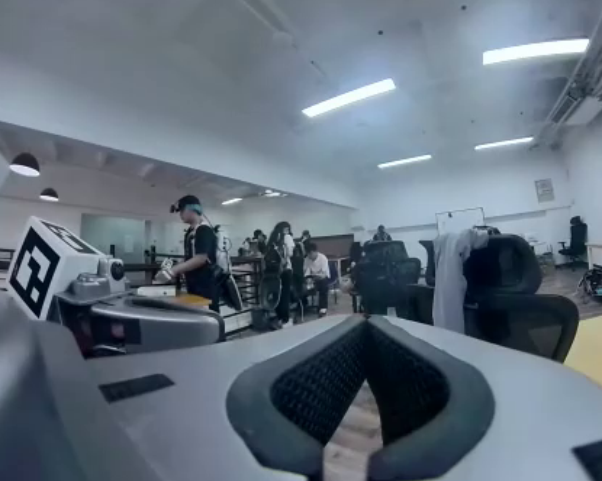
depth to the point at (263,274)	324 cm
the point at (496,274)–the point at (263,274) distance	304 cm
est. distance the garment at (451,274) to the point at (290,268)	291 cm
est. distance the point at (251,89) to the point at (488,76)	376 cm
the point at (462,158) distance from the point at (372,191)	250 cm
